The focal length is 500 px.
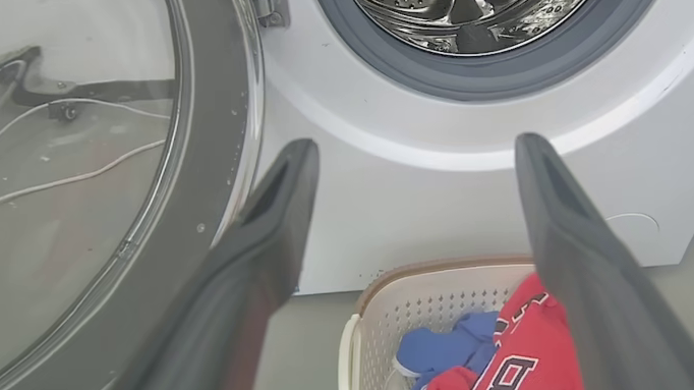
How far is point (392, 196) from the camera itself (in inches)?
22.86

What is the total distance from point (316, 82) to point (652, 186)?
41.9 cm

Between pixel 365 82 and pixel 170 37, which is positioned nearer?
pixel 170 37

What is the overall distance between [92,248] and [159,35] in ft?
0.450

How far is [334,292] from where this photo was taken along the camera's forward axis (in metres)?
0.735

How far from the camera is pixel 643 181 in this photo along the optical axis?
1.820 feet

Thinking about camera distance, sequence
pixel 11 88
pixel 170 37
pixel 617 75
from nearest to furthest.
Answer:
pixel 11 88
pixel 170 37
pixel 617 75

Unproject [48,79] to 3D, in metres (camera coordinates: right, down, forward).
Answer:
(-0.157, -0.062, 0.285)

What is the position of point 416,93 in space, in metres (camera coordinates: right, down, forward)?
(0.070, -0.104, 0.507)

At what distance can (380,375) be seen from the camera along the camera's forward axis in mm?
562

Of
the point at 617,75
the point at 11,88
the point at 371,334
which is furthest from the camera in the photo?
the point at 371,334

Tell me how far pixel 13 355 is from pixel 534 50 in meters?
0.479

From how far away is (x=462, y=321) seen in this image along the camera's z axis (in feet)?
1.944

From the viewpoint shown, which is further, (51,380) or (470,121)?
(470,121)

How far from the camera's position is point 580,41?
46.0 centimetres

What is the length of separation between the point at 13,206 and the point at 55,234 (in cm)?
3.1

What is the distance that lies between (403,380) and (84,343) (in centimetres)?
34.0

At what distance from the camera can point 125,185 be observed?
346 millimetres

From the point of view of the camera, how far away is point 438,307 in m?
0.597

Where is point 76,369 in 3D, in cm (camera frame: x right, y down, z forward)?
(-15.6, 10.0, 33.7)

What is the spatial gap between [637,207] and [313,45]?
0.441 metres

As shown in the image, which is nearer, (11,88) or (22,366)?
(11,88)

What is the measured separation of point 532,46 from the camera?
49.7 centimetres
